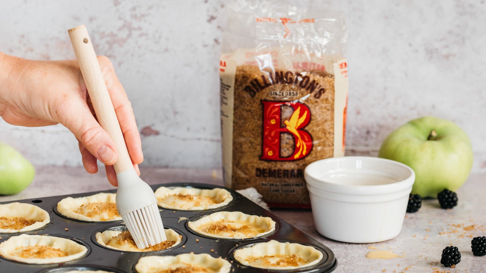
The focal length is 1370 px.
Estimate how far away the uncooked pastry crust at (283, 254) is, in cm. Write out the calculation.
Edge pixels: (233, 255), (323, 255)
Physical span ≈ 7.4 cm
Apparent span = 323 − 233 = 90 px
Depth = focal length × physical span / apparent span = 1370 × 7.4 / 90 = 112.6 cm
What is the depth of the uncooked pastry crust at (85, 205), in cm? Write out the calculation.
Edge pixels: (56, 207), (116, 207)
Physical span ≈ 5.4 cm
Apparent span = 116 − 56 = 60 px
Depth = focal length × physical span / apparent span = 1370 × 5.4 / 60 = 123.3 cm
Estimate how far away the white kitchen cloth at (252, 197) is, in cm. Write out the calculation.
Edge pixels: (236, 190), (269, 210)
Physical span ≈ 3.6 cm
Apparent span = √((269 − 236)² + (210 − 190)²) = 39 px
Depth = focal length × physical span / apparent span = 1370 × 3.6 / 39 = 126.5 cm
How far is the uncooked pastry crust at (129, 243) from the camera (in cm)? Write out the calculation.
Edge pixels: (97, 241), (181, 239)
Physical span ≈ 7.1 cm
Apparent span = √((181 − 97)² + (241 − 239)²) = 84 px
Depth = focal length × physical span / apparent span = 1370 × 7.1 / 84 = 115.8 cm
